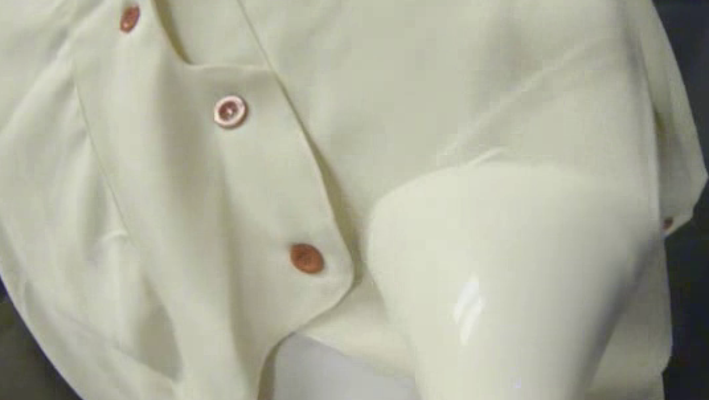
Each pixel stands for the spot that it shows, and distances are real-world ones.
How far is the spot at (158, 160) to the spot at (308, 231)?

Looks like 8.1 centimetres.

Straight-line distance, the spot at (695, 378) to the spot at (307, 391)?

It's about 79.2 centimetres.

How far is the spot at (158, 160) from me, looking through this camera?

It's roughly 18.4 centimetres from the lens.

how far away is the spot at (307, 391) from the camera in this shot

21.2 centimetres.

Estimate the distance that separates the spot at (289, 228) and the spot at (676, 23).

I'd say 50.8 centimetres.

